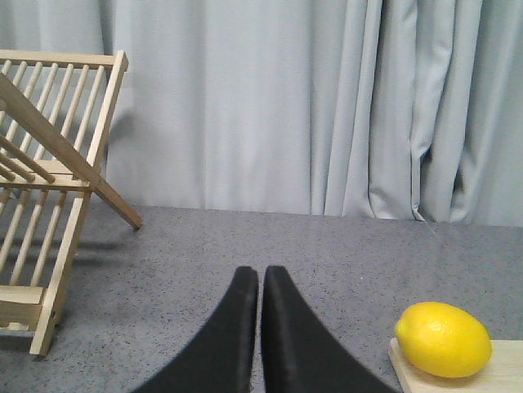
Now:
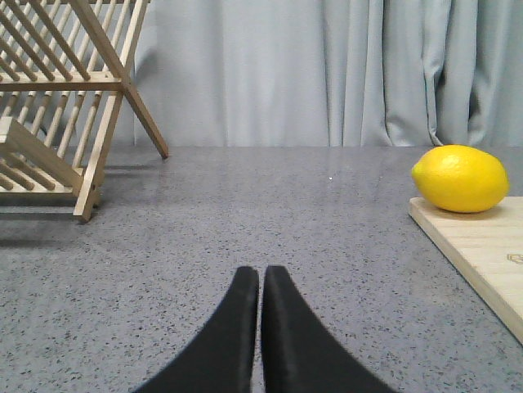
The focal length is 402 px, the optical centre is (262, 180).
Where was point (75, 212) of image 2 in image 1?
[32, 349]
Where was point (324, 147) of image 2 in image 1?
[304, 216]
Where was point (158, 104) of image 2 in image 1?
[133, 164]
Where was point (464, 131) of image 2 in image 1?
[446, 209]
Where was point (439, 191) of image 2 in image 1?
[421, 360]
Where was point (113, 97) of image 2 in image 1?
[80, 200]
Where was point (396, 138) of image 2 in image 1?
[379, 209]
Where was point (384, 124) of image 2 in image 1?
[367, 195]
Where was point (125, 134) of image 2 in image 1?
hidden
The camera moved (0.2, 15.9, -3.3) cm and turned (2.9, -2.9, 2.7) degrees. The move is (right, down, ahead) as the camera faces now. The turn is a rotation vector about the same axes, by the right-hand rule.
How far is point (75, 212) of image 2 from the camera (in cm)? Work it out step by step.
In image 1: (32, 349)
Lens distortion: small
Without the rotation = (32, 349) rotated by (-2.9, 2.9, -2.7) degrees = (62, 379)
Shift in y = 379 − 212 = 167 px
Pixels from centre = 379 − 180 = 199 px
Depth = (focal length × move down − pixels from centre × move ahead) / shift = (402 × 15.9 − 199 × (-3.3)) / 167 = (6391.8 − (-656.7)) / 167 = 7048.5 / 167 = 42.2 cm
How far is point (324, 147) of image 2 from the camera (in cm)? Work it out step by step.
In image 1: (304, 216)
Lens distortion: small
Without the rotation = (304, 216) rotated by (-2.9, 2.9, -2.7) degrees = (327, 234)
Shift in y = 234 − 147 = 87 px
Pixels from centre = 234 − 180 = 54 px
Depth = (focal length × move down − pixels from centre × move ahead) / shift = (402 × 15.9 − 54 × (-3.3)) / 87 = (6391.8 − (-178.2)) / 87 = 6570 / 87 = 75.5 cm
